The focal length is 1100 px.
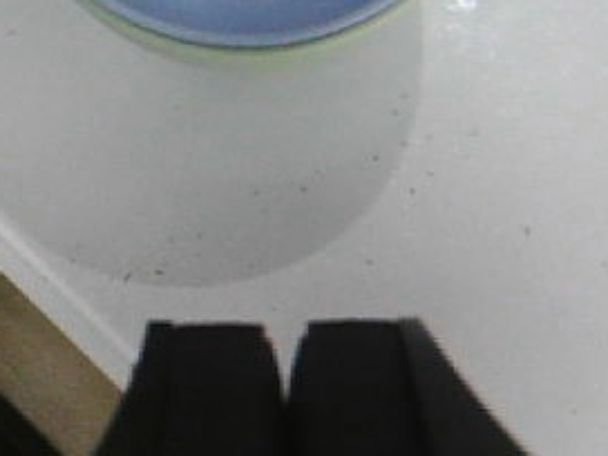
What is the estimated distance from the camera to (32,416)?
102.4 cm

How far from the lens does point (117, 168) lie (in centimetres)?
32.5

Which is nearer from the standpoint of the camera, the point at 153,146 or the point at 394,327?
the point at 394,327

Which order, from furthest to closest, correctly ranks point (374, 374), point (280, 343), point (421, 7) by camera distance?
point (421, 7), point (280, 343), point (374, 374)

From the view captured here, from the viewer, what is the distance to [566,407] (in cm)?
31.4

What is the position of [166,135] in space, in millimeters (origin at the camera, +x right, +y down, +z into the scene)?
(-41, -28, 328)

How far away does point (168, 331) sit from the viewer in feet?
0.360

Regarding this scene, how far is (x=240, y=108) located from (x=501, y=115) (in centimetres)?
7.9

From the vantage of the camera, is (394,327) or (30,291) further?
(30,291)

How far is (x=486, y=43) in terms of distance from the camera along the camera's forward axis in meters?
0.338

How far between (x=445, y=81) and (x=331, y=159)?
0.142 ft

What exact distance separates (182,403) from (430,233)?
0.230 metres

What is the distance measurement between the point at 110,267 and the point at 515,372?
0.387 ft

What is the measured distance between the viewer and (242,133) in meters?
0.329

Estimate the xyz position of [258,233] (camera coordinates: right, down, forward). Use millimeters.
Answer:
(-13, 2, 322)

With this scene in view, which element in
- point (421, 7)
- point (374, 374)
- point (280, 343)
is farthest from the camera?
point (421, 7)

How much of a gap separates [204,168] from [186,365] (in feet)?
0.738

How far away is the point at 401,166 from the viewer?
32.8cm

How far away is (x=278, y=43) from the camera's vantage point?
10.54 inches

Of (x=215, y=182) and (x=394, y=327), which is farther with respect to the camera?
(x=215, y=182)

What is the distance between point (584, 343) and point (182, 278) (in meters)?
0.115

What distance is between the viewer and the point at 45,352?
40.94 inches

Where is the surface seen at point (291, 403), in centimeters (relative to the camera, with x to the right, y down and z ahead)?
(-0.1, 1.6, 10.4)
